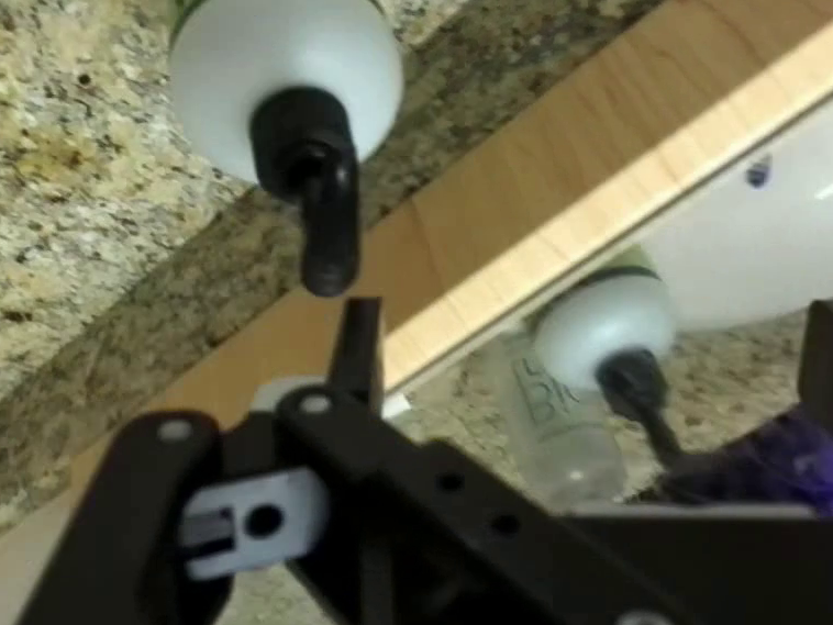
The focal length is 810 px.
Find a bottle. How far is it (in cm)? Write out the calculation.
Pixel: (284, 46)
Opposite edges: (171, 76), (401, 73)
Size in pixels = √((401 - 171)² + (76 - 73)²) = 230 px
Actual size ≈ 6.6 cm
Depth = focal length × actual size / size in pixels = 810 × 6.6 / 230 = 23.2 cm
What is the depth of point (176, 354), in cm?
37.6
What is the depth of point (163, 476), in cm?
9.8
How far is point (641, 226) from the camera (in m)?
0.280
